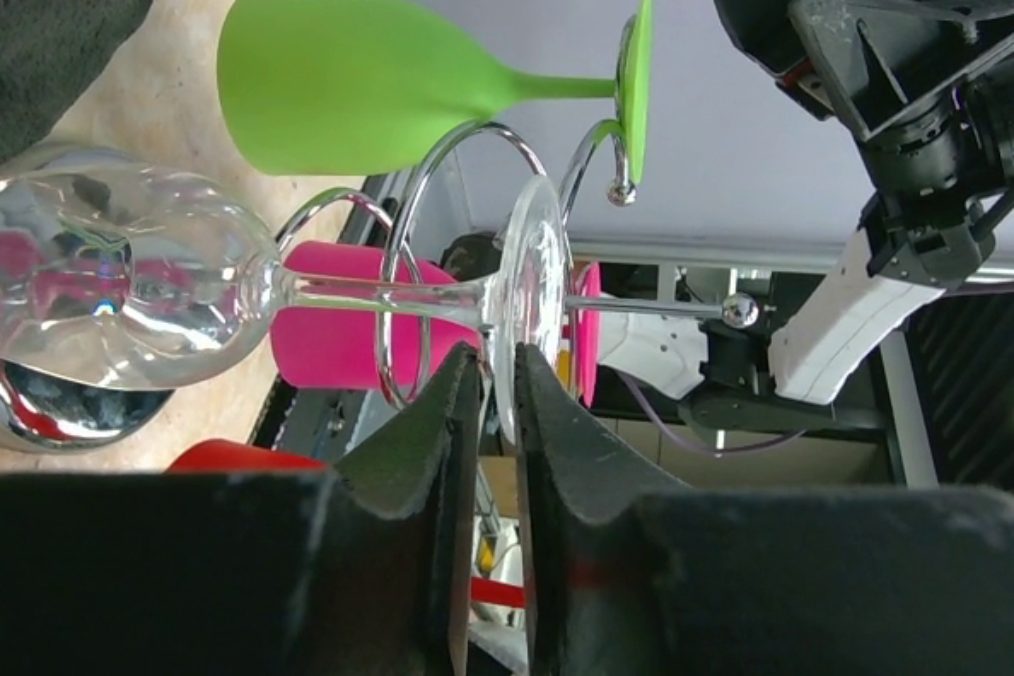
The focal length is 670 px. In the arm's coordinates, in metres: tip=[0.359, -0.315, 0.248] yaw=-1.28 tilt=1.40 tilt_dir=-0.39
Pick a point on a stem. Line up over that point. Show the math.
Stem: at (531, 84)
Going straight down, the gripper lands: left of the image
Offset right in the image ≈ 0.125 m
Offset up in the image ≈ 0.096 m
Image right, in the arm's axes = (cos(yaw), sin(yaw)) = (cos(-1.28), sin(-1.28)) = (0.287, -0.958)
Image up, in the arm's axes = (-sin(yaw), cos(yaw)) = (0.958, 0.287)
Move = offset right × image right + offset up × image up = 0.125 × (0.287, -0.958) + 0.096 × (0.958, 0.287) = (0.128, -0.092) m
New position = tip + move = (0.359, -0.315) + (0.128, -0.092) = (0.487, -0.407) m
Length of the move = √(0.128² + (-0.092)²) = 0.158 m
Lined up to begin with (within 0.02 m)? 0.158 ≥ 0.02, so no
